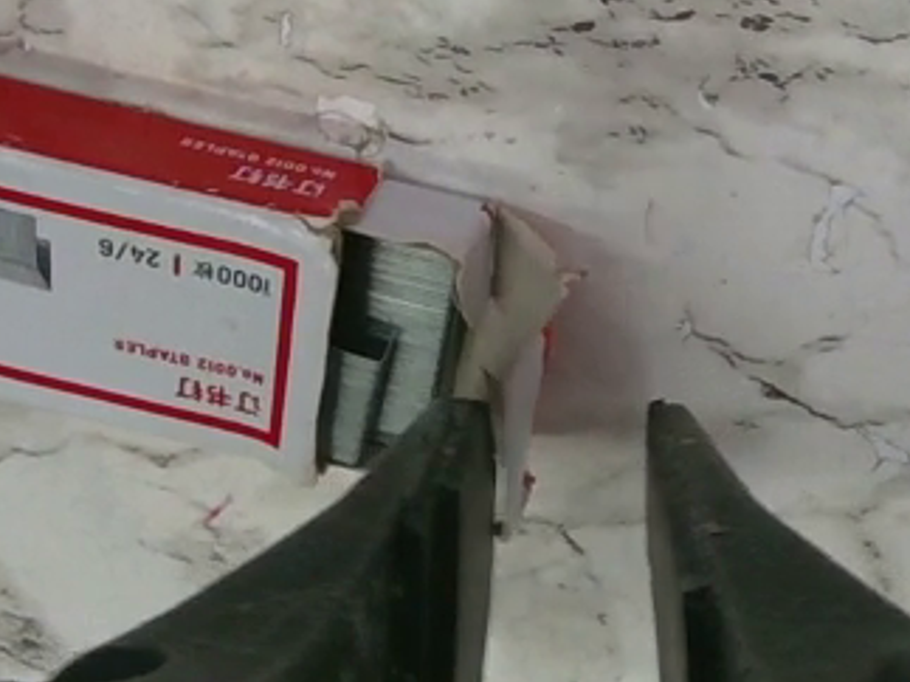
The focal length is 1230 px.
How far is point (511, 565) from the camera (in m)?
0.178
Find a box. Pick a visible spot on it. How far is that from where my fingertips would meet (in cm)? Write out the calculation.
Where the fingertips would meet: at (566, 428), depth ~ 14.9 cm
Box: at (218, 291), depth ~ 14.0 cm
Forward = object depth - fingertip depth = 14.0 - 14.9 = -0.9 cm
Right of the fingertips ~ -4.0 cm
Down from the fingertips ~ -1.7 cm
Straight-line distance = sqrt(forward**2 + right**2 + down**2) = sqrt((-0.9)**2 + (-4.0)**2 + (-1.7)**2) = 4.4 cm
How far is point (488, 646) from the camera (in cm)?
18.7
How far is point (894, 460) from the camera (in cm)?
16.3
